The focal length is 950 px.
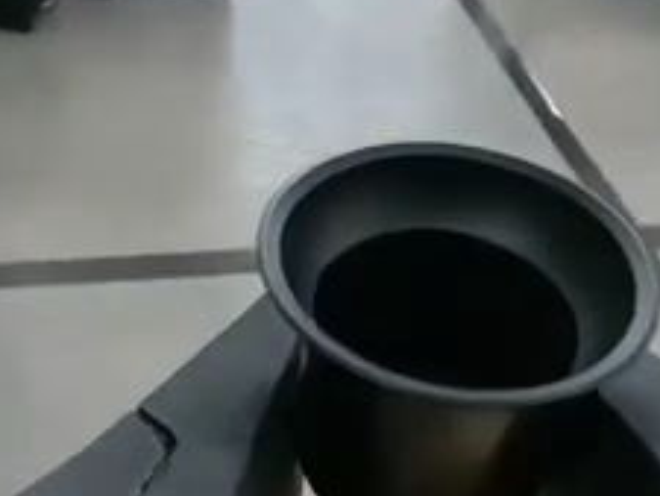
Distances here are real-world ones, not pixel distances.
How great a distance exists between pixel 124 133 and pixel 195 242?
1.395 ft

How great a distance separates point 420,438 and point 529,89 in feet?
8.555

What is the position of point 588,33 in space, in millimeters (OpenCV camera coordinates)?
(787, -657, 2876)

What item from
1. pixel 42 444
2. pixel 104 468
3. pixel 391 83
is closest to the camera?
pixel 104 468

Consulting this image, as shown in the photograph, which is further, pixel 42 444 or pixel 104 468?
pixel 42 444

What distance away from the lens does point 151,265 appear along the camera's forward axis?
188.5 centimetres

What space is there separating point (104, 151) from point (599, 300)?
215.7cm

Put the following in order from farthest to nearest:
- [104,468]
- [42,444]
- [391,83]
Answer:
[391,83]
[42,444]
[104,468]

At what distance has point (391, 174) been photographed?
92 millimetres

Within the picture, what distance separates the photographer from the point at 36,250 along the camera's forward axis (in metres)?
1.888

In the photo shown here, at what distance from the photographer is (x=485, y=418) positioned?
3.01 inches

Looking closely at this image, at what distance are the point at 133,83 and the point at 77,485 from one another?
2408mm

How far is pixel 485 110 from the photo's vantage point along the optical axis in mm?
2487

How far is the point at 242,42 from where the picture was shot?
2606 millimetres

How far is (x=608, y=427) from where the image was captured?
0.079m

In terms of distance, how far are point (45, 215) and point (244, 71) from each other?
75.7 centimetres

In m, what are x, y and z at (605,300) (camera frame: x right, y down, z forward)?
(0.025, 0.005, 0.088)

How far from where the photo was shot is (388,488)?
0.280 feet

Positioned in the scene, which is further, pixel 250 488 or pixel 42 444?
pixel 42 444

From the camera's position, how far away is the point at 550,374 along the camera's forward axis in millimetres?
92

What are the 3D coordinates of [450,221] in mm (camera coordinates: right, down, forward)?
(12, -3, 95)
